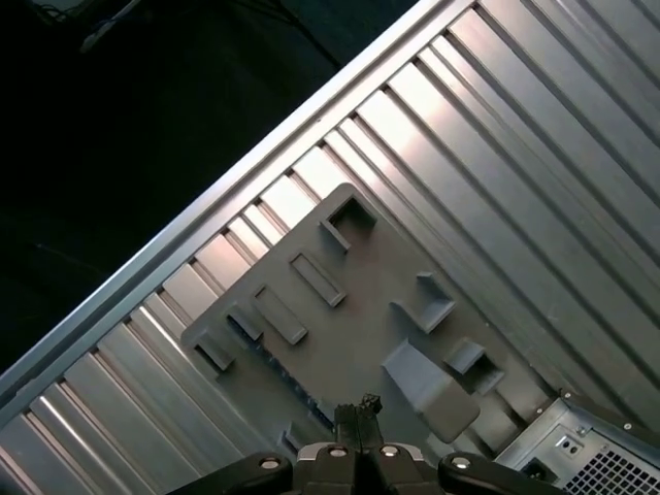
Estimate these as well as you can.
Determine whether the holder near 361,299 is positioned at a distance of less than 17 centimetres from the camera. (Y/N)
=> N.
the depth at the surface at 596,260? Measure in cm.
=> 37.4 centimetres.
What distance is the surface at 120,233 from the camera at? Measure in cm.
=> 118.3 centimetres.
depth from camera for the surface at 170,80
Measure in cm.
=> 120.4 centimetres.
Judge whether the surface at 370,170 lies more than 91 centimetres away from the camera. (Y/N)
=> N.
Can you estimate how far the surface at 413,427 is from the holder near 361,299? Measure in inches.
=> 4.8 inches.
